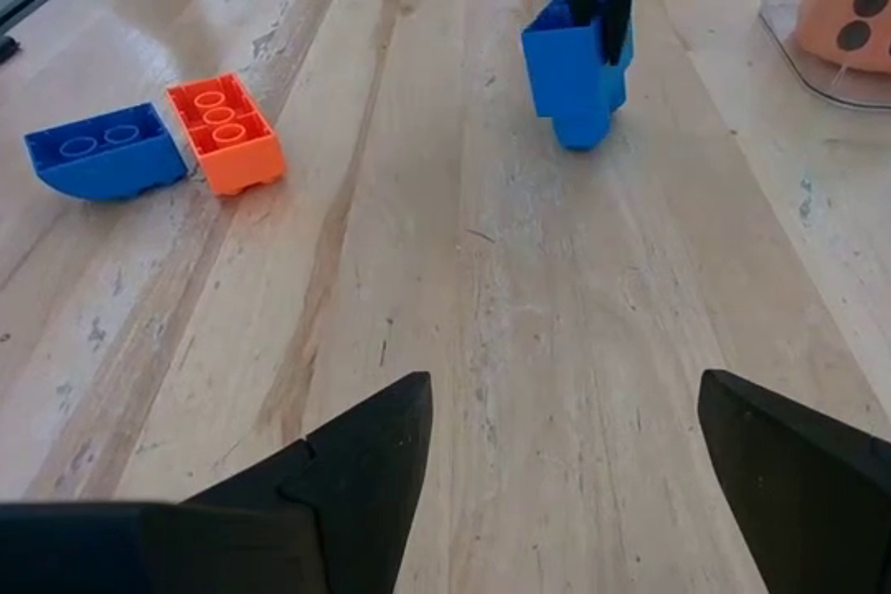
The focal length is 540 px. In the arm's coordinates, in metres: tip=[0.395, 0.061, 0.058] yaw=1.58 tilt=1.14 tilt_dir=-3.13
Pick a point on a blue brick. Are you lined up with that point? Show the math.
Blue brick: at (104, 157)
Spot straight below the gripper: (550, 510)
Offset right in the picture ≈ -0.172 m
Offset up in the picture ≈ 0.123 m
Picture right, in the arm's axes = (cos(yaw), sin(yaw)) = (cos(1.58), sin(1.58)) = (-0.009, 1.000)
Picture up, in the arm's axes = (-sin(yaw), cos(yaw)) = (-1.000, -0.009)
Move = offset right × picture right + offset up × picture up = -0.172 × (-0.009, 1.000) + 0.123 × (-1.000, -0.009) = (-0.121, -0.173) m
New position = tip + move = (0.395, 0.061) + (-0.121, -0.173) = (0.274, -0.112) m
Distance to move = √((-0.121)² + (-0.173)²) = 0.211 m
Lined up (within 0.02 m)? 0.211 ≥ 0.02, so no
